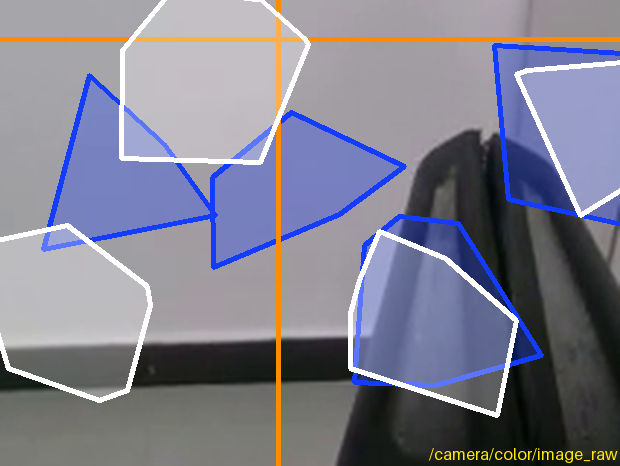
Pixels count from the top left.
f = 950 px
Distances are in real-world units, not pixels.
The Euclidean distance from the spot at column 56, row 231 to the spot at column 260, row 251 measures 21.4 cm.
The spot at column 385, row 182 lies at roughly 98.2 cm from the camera.
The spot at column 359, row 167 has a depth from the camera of 97.1 cm.
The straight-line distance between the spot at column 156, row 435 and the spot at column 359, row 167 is 42.0 cm.
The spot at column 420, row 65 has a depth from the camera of 88.9 cm.
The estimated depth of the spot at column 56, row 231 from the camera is 103.2 cm.
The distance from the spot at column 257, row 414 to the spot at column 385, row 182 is 35.1 cm.
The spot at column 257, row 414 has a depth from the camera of 115.7 cm.
